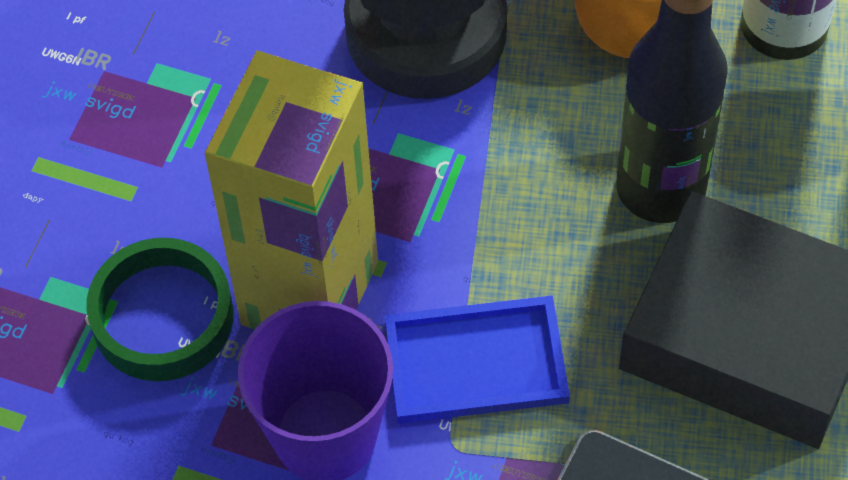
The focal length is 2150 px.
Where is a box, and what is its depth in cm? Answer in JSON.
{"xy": [745, 320], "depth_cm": 131.8}
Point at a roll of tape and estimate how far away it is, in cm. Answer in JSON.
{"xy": [144, 260], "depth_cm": 139.3}
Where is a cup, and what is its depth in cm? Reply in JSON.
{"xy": [317, 387], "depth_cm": 134.9}
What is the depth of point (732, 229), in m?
1.35
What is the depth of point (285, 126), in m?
1.20
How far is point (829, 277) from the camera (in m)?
1.33
